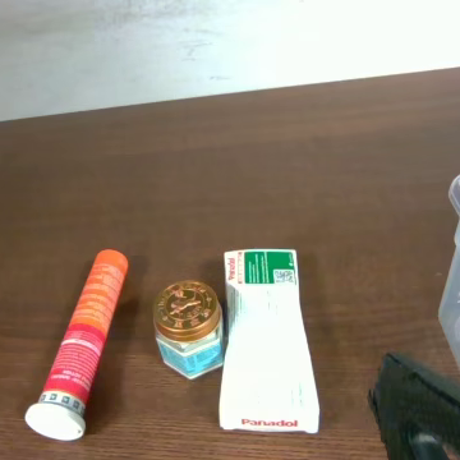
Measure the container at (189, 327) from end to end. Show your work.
Physical size: about 6.1 cm
Opposite edges: (184, 281), (193, 378)
Apparent size = sqrt((193 - 184)^2 + (378 - 281)^2) = 97 px
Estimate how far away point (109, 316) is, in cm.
28.9
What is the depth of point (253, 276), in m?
0.28
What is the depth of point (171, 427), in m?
0.24
